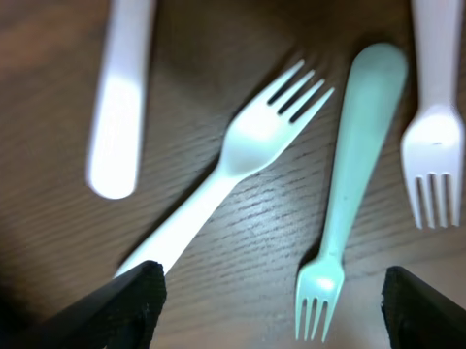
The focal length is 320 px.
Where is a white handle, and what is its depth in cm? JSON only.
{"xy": [120, 100], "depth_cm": 13.7}
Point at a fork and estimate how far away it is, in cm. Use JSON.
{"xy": [433, 140], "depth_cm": 14.1}
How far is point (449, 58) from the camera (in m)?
0.13
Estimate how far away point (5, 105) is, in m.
0.14
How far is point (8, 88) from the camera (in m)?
0.14
